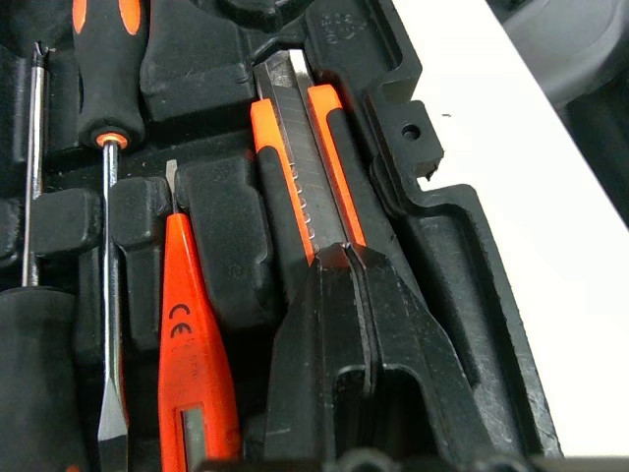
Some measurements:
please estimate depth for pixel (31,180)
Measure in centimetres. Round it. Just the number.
12
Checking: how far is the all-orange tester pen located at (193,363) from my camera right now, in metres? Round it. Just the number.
0.09
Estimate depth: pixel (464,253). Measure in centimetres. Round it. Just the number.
10
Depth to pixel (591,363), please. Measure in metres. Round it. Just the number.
0.11
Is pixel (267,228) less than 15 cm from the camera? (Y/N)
Y
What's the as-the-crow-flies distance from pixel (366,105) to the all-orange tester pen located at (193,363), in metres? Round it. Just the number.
0.08
